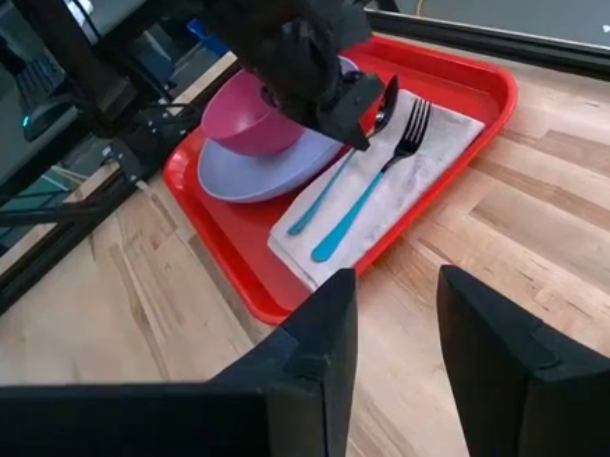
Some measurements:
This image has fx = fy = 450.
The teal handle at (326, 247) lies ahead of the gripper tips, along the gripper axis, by 30.8 cm.
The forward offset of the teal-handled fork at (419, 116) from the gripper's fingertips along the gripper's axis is 39.5 cm.
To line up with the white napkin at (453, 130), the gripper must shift right.
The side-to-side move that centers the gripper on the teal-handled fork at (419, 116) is 6.0 cm right.
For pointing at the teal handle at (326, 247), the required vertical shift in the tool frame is down.
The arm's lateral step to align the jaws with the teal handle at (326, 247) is 3.8 cm left.
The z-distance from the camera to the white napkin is 46.3 cm.
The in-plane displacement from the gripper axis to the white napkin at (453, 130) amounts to 9.0 cm right and 3.4 cm down.
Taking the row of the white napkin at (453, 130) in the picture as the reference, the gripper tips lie below it.
